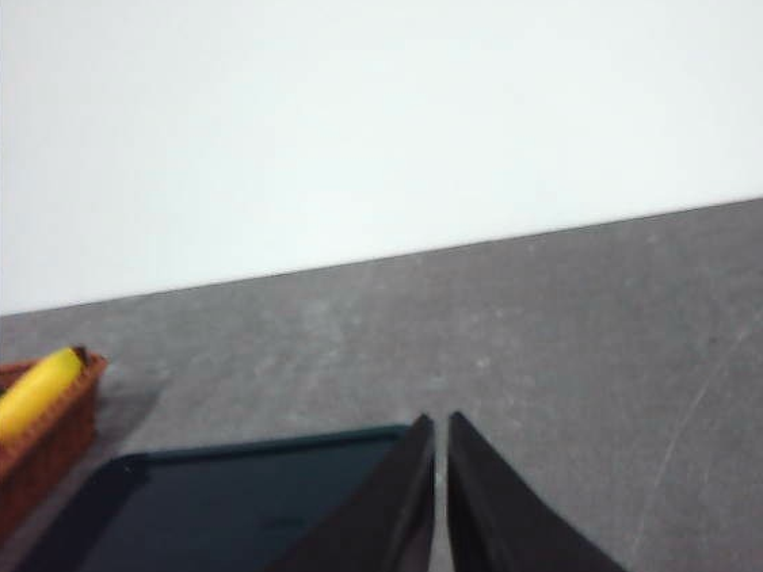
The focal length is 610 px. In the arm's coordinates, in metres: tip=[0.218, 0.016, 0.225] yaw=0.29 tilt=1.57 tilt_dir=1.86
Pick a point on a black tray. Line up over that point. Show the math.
Black tray: at (212, 513)
Spot straight below the gripper: below the image
Gap right in the image ≈ -0.205 m
Gap up in the image ≈ 0.232 m
Image right, in the arm's axes = (cos(yaw), sin(yaw)) = (cos(0.29), sin(0.29)) = (0.958, 0.286)
Image up, in the arm's axes = (-sin(yaw), cos(yaw)) = (-0.286, 0.958)
Move = gap right × image right + gap up × image up = -0.205 × (0.958, 0.286) + 0.232 × (-0.286, 0.958) = (-0.263, 0.164) m
New position = tip + move = (0.218, 0.016) + (-0.263, 0.164) = (-0.045, 0.180) m
Distance to move = √((-0.263)² + 0.164²) = 0.310 m
Lined up before the move (within 0.02 m)? 0.310 ≥ 0.02, so no
